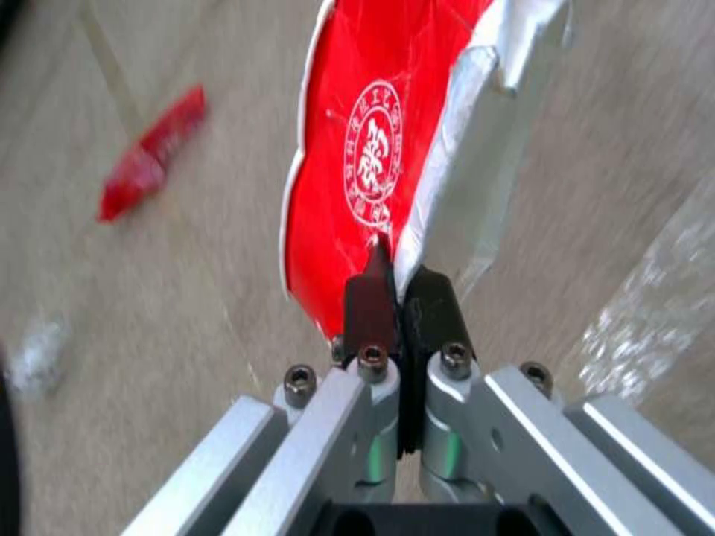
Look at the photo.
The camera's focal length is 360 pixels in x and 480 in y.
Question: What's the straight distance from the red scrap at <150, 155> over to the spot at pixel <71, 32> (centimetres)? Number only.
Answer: 79

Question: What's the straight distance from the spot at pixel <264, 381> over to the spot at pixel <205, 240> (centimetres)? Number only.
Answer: 18

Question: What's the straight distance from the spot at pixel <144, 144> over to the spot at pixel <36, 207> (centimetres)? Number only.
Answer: 54

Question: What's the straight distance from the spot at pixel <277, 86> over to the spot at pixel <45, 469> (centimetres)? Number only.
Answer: 56

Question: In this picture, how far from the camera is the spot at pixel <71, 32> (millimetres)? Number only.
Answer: 1015

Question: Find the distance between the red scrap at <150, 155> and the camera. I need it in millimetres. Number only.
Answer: 536

